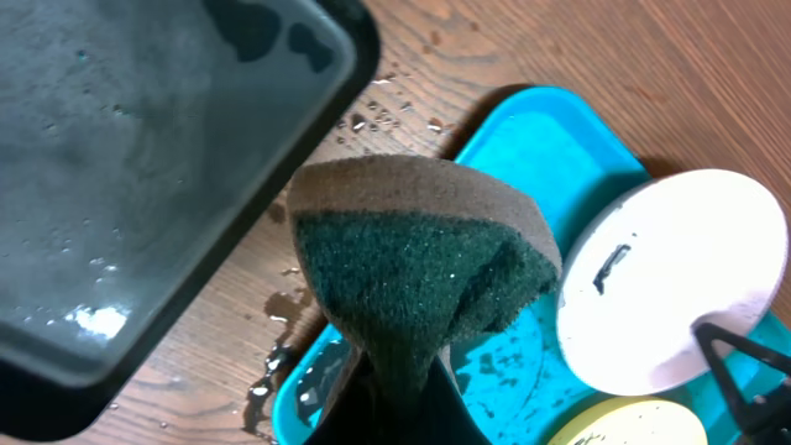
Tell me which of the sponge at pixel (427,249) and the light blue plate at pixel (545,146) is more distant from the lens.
The light blue plate.
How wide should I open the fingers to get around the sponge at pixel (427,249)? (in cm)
Approximately 4.1 centimetres.
